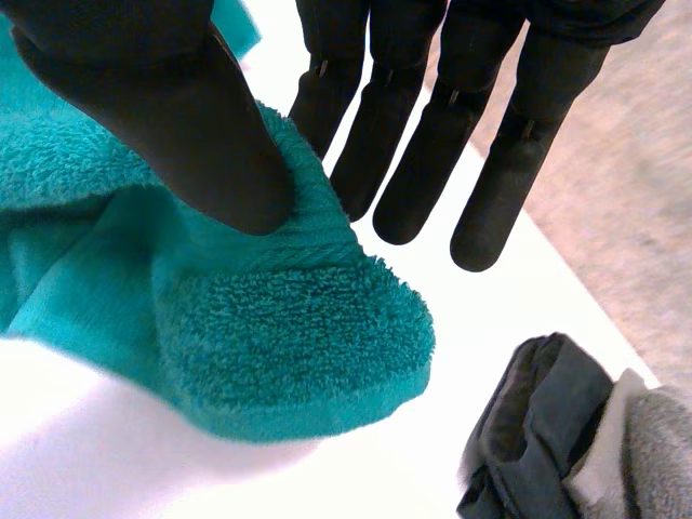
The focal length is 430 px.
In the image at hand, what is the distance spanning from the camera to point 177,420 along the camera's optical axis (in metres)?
0.227

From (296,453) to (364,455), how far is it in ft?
0.165

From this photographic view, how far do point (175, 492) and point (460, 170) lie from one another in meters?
0.534

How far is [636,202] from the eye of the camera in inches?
22.49

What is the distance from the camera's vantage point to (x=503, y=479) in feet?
0.878

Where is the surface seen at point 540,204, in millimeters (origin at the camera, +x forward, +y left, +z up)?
(647, -302, 78)

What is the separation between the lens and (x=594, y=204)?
23.72 inches

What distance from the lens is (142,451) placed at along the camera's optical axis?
21.1cm

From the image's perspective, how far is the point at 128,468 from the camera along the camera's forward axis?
8.03 inches

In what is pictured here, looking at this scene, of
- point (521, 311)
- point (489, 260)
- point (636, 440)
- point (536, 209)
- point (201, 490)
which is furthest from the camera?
point (536, 209)

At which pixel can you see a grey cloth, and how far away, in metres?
(649, 454), 0.289 metres

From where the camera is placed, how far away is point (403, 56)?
0.122 metres

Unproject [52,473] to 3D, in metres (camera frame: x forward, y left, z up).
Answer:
(0.190, 0.130, -0.098)

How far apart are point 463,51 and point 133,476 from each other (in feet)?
0.746

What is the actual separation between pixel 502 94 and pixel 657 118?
200 mm

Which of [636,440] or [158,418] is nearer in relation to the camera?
[158,418]

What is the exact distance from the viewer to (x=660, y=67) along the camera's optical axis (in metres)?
0.514
